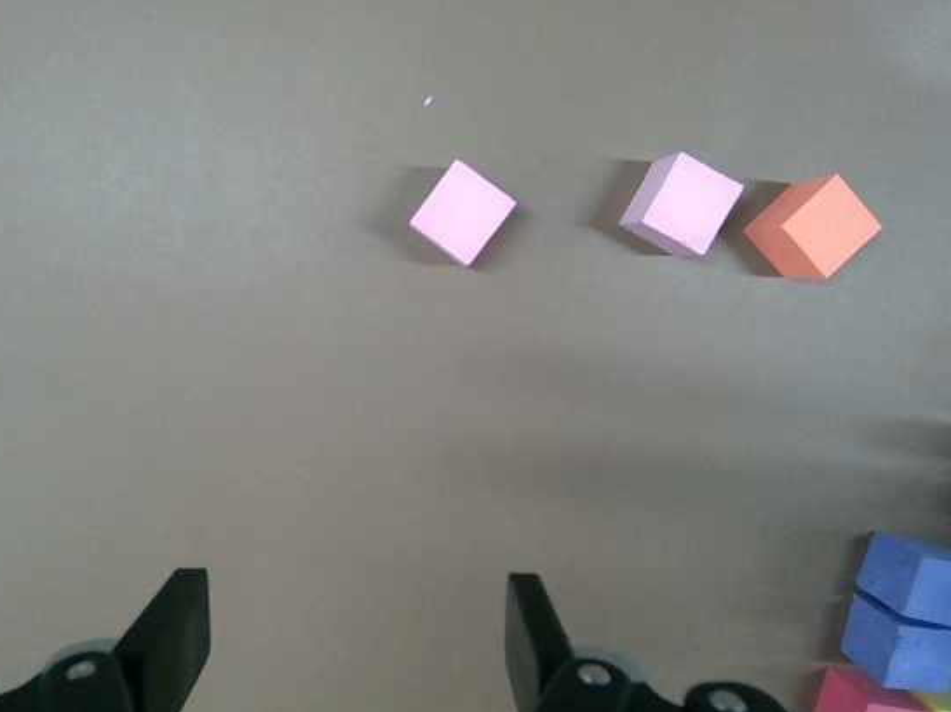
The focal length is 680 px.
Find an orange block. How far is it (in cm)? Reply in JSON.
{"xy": [817, 223], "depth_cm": 54.4}
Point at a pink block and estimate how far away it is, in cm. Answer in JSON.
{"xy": [465, 209], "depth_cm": 54.0}
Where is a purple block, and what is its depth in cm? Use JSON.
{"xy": [681, 202], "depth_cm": 54.2}
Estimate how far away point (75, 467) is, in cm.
63.1
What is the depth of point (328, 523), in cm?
64.2
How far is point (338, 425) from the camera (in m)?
0.628
